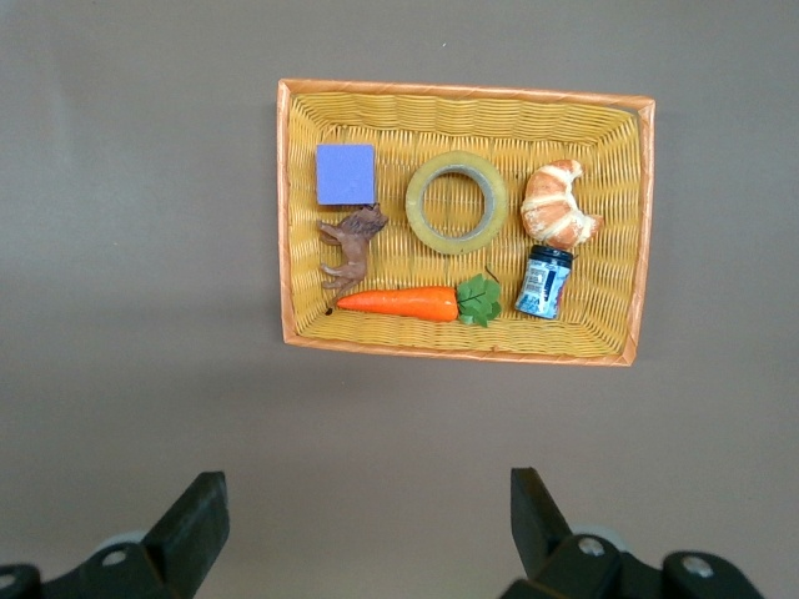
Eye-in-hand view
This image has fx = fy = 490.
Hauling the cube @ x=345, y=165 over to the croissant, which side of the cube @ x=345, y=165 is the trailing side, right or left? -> left
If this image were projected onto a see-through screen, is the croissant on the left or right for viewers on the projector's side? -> right
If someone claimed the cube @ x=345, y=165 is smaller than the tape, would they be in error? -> no
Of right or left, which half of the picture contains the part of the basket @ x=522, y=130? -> right
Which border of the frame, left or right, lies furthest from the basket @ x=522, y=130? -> left
